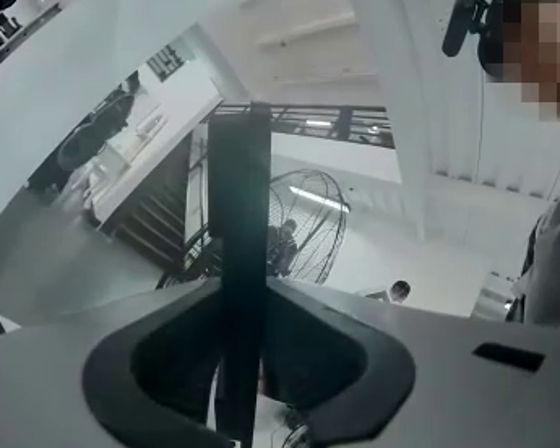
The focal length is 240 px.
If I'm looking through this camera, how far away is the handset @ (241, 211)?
0.3 feet
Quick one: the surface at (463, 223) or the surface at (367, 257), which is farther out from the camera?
The surface at (367, 257)
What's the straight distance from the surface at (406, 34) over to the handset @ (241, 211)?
6.2 feet
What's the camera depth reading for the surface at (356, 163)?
9.4 feet
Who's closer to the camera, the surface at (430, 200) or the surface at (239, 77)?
The surface at (430, 200)
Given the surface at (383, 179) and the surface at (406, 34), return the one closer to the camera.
The surface at (406, 34)
